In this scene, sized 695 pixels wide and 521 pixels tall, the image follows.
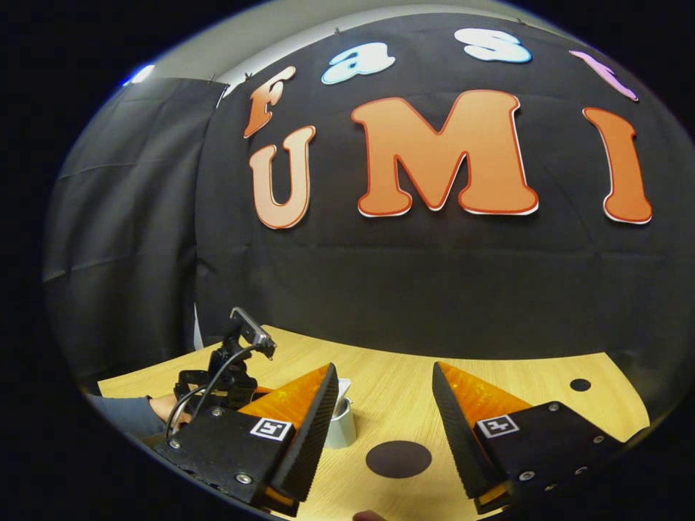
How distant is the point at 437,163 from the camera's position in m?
0.36

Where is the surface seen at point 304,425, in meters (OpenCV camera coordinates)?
(-0.022, 0.078, 0.073)

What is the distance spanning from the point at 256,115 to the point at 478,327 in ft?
3.24

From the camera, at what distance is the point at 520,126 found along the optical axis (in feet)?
0.82

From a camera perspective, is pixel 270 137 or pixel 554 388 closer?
pixel 554 388

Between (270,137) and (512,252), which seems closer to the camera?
(512,252)

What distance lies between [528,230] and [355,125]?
427mm

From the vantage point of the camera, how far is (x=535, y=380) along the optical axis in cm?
27.0

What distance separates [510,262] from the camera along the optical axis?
32.8 centimetres

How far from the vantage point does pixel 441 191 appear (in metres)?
0.37

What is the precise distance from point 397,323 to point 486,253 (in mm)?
255

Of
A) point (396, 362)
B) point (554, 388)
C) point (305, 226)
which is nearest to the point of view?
point (554, 388)

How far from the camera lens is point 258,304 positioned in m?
0.74

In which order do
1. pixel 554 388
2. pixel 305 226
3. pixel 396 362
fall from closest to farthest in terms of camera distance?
pixel 554 388, pixel 396 362, pixel 305 226

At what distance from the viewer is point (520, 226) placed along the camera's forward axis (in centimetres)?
30.4

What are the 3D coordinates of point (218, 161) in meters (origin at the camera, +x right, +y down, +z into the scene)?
(-0.505, -0.419, 0.697)

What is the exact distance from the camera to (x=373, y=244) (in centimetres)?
46.8

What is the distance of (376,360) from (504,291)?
32.7 centimetres

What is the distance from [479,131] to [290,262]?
55.9 cm

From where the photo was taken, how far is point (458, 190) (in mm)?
351

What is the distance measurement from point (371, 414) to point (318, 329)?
1.128 ft

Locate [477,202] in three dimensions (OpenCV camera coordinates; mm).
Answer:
(216, -114, 337)

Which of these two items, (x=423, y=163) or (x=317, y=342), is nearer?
(x=423, y=163)
